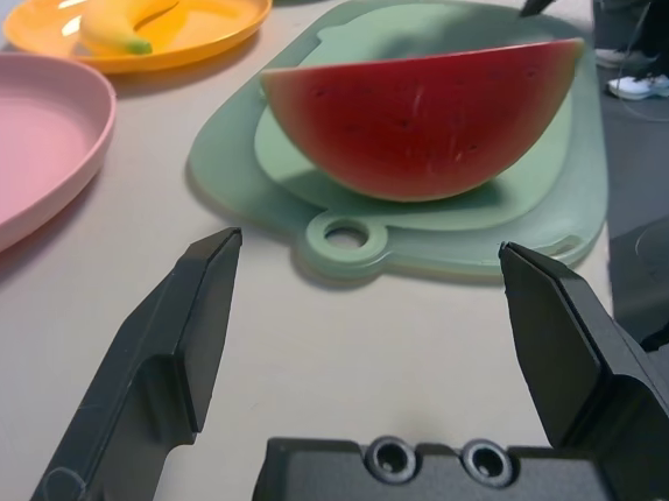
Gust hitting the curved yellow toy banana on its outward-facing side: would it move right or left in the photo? right
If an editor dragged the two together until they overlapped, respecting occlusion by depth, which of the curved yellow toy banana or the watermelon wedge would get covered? the curved yellow toy banana
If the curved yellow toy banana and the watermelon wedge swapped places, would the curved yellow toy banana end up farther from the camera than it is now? no
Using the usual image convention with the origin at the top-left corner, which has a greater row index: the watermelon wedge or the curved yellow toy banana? the watermelon wedge
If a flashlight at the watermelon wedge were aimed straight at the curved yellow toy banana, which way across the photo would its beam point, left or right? left
